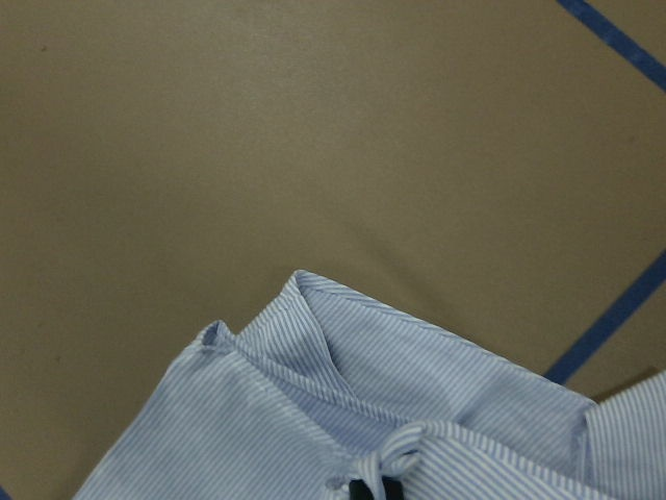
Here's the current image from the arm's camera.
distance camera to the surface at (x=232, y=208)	25.5 cm.
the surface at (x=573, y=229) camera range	23.9 cm.
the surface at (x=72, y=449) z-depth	25.3 cm.
